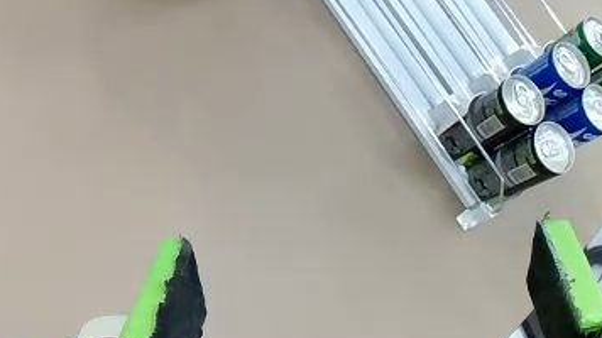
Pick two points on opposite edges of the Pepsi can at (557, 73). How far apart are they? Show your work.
Actual size ≈ 5.3 cm
Edge pixels: (542, 54), (575, 95)
Apparent size = √((575 - 542)² + (95 - 54)²) = 53 px
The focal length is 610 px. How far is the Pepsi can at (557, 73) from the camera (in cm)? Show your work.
Depth = focal length · actual size / apparent size = 610 · 5.3 / 53 = 61.0 cm
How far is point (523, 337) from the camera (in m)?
0.775
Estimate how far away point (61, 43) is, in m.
0.536
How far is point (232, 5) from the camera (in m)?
0.629
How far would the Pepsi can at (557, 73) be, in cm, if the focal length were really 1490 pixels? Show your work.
Depth = focal length · actual size / apparent size = 1490 · 5.3 / 53 = 149.0 cm
